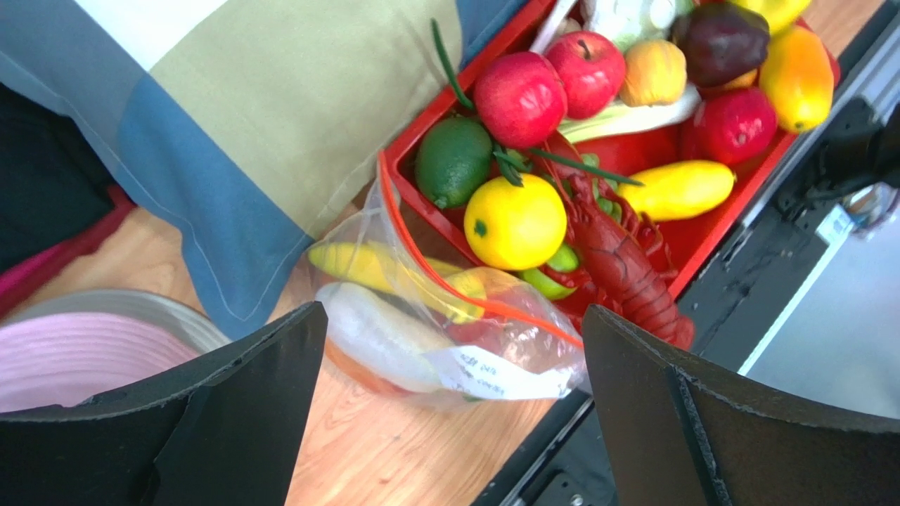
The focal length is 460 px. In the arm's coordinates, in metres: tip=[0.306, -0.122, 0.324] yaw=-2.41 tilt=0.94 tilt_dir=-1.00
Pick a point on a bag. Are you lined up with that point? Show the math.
Bag: pixel (451, 338)
Spot straight below the gripper: (392, 289)
Offset right in the image ≈ 0.025 m
Offset up in the image ≈ -0.025 m
Image right, in the arm's axes = (cos(yaw), sin(yaw)) = (cos(-2.41), sin(-2.41)) = (-0.744, -0.668)
Image up, in the arm's axes = (-sin(yaw), cos(yaw)) = (0.668, -0.744)
Move = offset right × image right + offset up × image up = 0.025 × (-0.744, -0.668) + (-0.025) × (0.668, -0.744) = (-0.035, 0.002) m
Goal = tip + move = (0.306, -0.122) + (-0.035, 0.002) = (0.271, -0.120) m
Length of the move = √((-0.035)² + 0.002²) = 0.035 m
Lined up (within 0.02 m)? 0.035 ≥ 0.02, so no
